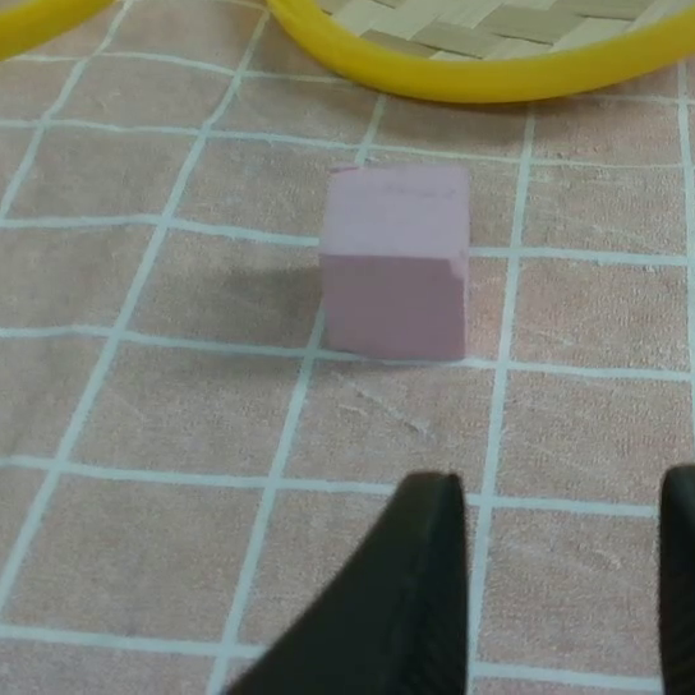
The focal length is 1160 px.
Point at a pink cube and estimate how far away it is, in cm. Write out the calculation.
Pixel: (394, 245)
Edges: (394, 165), (394, 358)
Apparent size = 358 - 165 = 193 px
Real size ≈ 4.7 cm
Depth = focal length * real size / apparent size = 1160 * 4.7 / 193 = 28.2 cm
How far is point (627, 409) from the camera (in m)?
0.275
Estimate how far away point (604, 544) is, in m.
0.247
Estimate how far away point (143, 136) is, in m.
0.348
